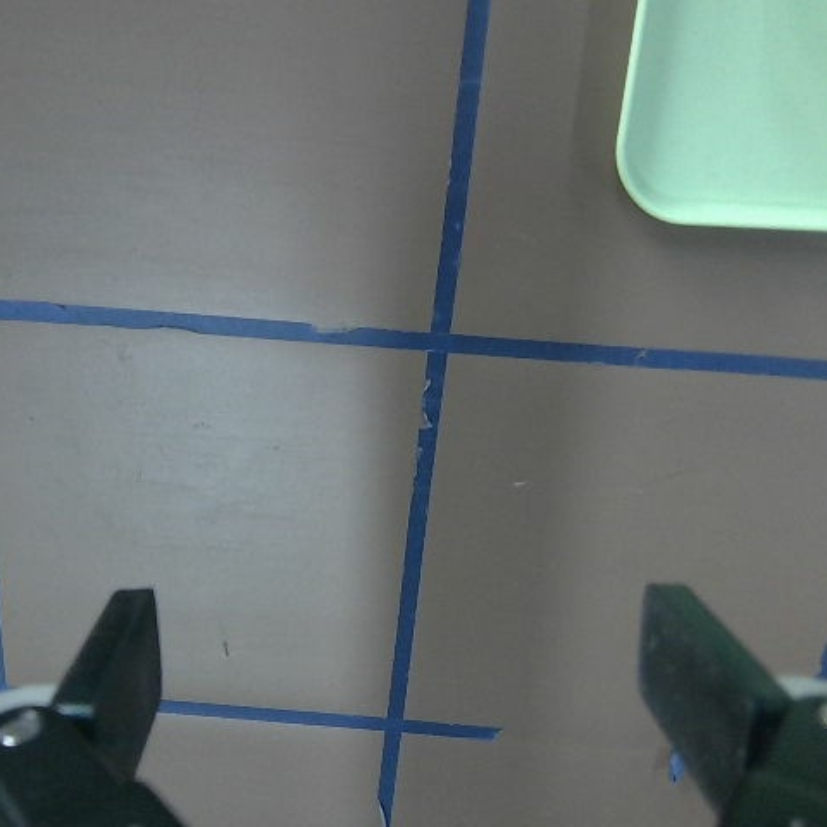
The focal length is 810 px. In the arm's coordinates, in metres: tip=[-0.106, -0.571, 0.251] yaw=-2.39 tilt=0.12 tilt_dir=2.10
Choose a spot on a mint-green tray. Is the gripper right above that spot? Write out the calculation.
Mint-green tray: pixel (748, 116)
Where the gripper would land: (386, 327)
Offset right in the picture ≈ 0.163 m
Offset up in the picture ≈ 0.095 m
Picture right, in the arm's axes = (cos(yaw), sin(yaw)) = (cos(-2.39), sin(-2.39)) = (-0.731, -0.683)
Picture up, in the arm's axes = (-sin(yaw), cos(yaw)) = (0.683, -0.731)
Move = offset right × picture right + offset up × picture up = 0.163 × (-0.731, -0.683) + 0.095 × (0.683, -0.731) = (-0.054, -0.181) m
Target = tip + move = (-0.106, -0.571) + (-0.054, -0.181) = (-0.160, -0.752) m
Length of the move = √((-0.054)² + (-0.181)²) = 0.189 m
Lined up (within 0.02 m)? 0.189 ≥ 0.02, so no
